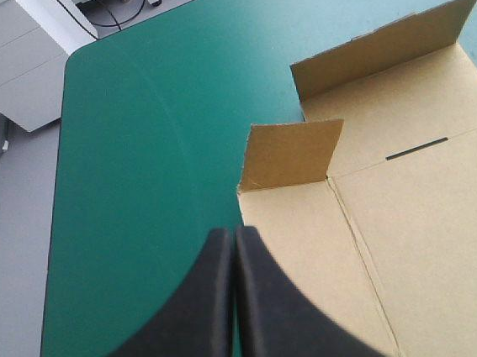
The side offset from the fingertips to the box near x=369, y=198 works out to 14.0 centimeters to the right.
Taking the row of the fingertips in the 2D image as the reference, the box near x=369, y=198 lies above it.
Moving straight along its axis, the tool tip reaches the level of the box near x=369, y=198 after 26.3 centimeters.
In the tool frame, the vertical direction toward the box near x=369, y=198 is down.
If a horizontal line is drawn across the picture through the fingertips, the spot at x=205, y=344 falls below it.
